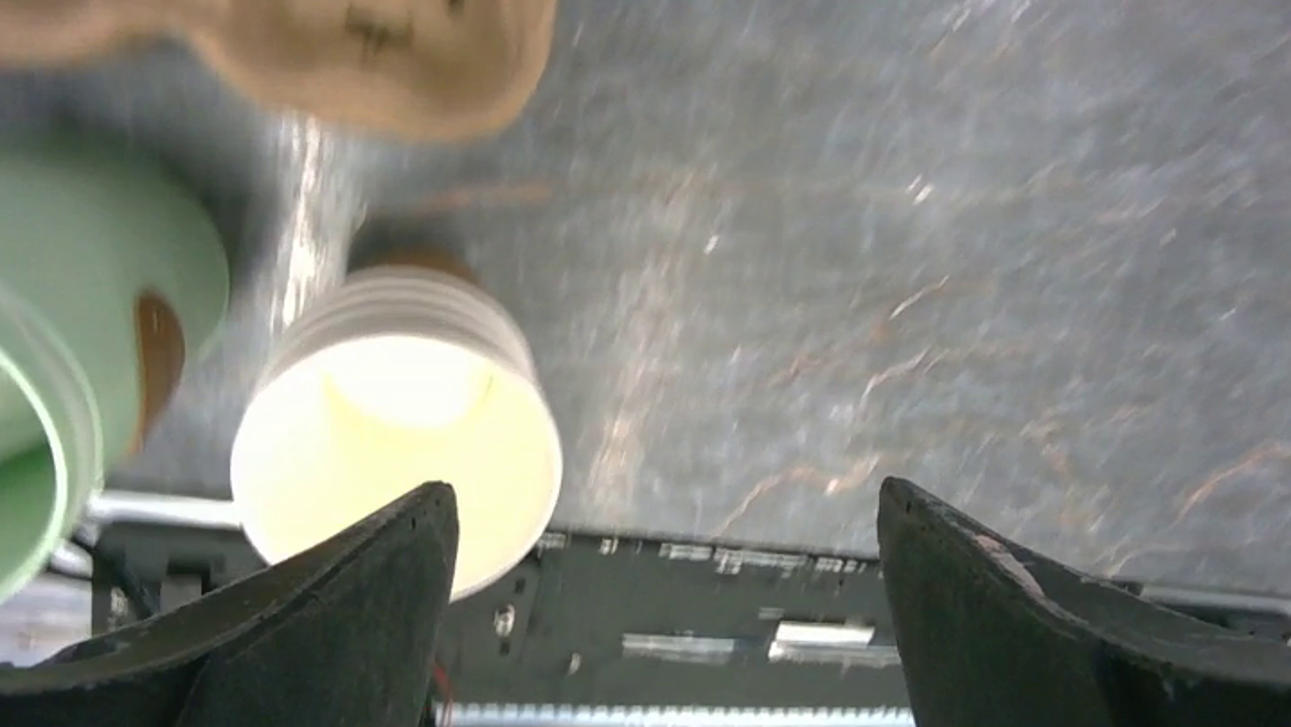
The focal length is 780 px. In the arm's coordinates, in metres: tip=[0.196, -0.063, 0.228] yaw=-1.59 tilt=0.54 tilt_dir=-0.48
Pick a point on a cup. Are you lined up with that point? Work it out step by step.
Cup: pixel (60, 245)
Going straight down, the gripper lands at: (539, 250)
Offset right in the picture ≈ -0.137 m
Offset up in the picture ≈ 0.032 m
Picture right, in the arm's axes = (cos(yaw), sin(yaw)) = (cos(-1.59), sin(-1.59)) = (-0.019, -1.000)
Picture up, in the arm's axes = (-sin(yaw), cos(yaw)) = (1.000, -0.019)
Move = offset right × picture right + offset up × picture up = -0.137 × (-0.019, -1.000) + 0.032 × (1.000, -0.019) = (0.035, 0.136) m
Target = tip + move = (0.196, -0.063) + (0.035, 0.136) = (0.231, 0.073) m
Length of the move = √(0.035² + 0.136²) = 0.140 m
Lined up (within 0.02 m)? 0.140 ≥ 0.02, so no
